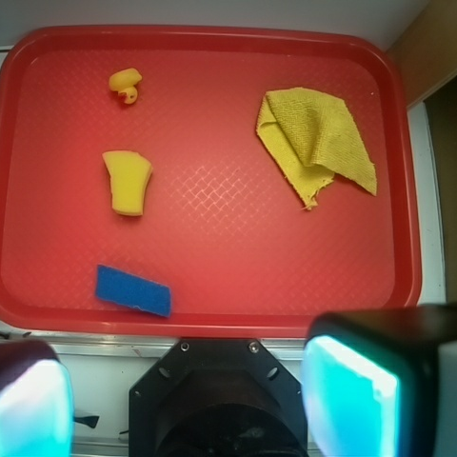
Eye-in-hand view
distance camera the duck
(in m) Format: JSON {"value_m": 0.300}
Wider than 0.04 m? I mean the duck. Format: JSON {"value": false}
